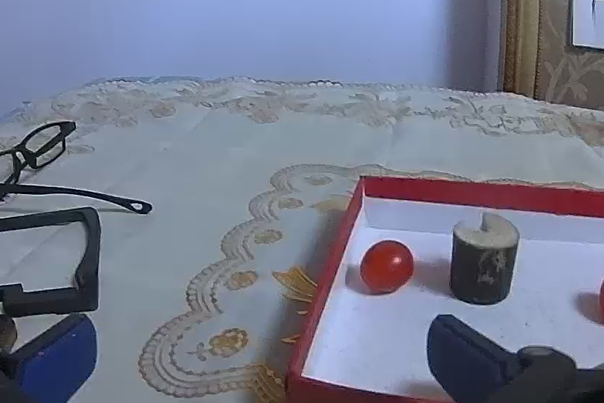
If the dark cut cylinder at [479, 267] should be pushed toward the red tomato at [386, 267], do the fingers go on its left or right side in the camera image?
right
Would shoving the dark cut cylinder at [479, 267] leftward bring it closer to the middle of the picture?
yes
